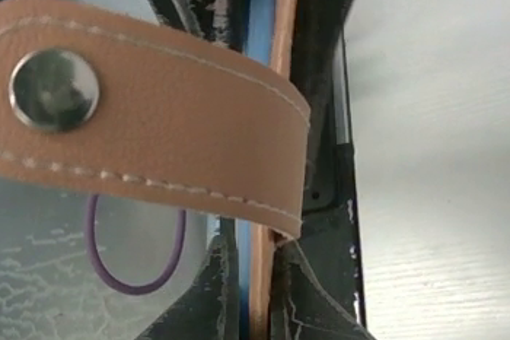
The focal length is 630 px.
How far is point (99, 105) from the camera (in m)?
0.077
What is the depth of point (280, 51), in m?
0.117
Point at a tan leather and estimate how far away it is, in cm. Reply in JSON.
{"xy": [193, 136], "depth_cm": 8.4}
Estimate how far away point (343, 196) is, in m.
0.473
